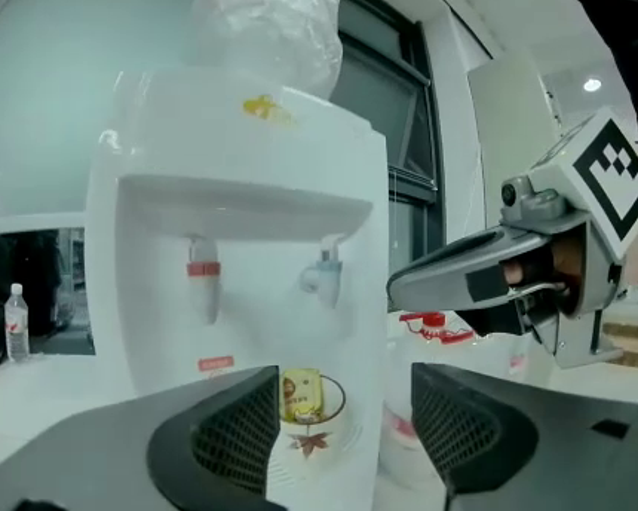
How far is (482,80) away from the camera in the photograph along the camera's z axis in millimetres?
983

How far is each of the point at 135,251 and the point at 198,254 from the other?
5.5 centimetres

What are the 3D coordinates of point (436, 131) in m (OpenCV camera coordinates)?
(0.782, -0.854, 1.284)

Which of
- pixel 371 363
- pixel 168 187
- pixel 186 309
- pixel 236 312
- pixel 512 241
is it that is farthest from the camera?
pixel 371 363

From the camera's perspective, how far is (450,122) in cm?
122.0

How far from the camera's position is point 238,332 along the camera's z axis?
0.219m

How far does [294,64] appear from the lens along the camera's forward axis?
24.4 cm

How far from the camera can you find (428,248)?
1.412 metres

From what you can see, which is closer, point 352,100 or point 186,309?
point 186,309

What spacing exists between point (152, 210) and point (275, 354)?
18.6cm

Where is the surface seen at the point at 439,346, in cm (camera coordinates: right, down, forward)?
(31.5, 24.3, 51.2)

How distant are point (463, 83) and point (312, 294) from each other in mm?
1746

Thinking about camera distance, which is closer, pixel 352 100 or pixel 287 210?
pixel 287 210

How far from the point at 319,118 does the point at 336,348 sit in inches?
10.62

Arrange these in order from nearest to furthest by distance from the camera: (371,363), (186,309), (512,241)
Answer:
(512,241) < (186,309) < (371,363)

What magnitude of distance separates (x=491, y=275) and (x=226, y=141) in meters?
0.225

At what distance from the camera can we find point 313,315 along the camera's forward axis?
0.836ft

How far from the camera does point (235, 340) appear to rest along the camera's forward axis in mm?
217

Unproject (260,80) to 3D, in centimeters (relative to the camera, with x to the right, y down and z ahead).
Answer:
(-6.1, -17.2, 18.9)

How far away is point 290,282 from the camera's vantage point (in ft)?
0.799

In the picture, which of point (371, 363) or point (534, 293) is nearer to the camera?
point (534, 293)

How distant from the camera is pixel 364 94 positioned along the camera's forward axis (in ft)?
3.849

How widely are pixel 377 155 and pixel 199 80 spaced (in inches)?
8.26
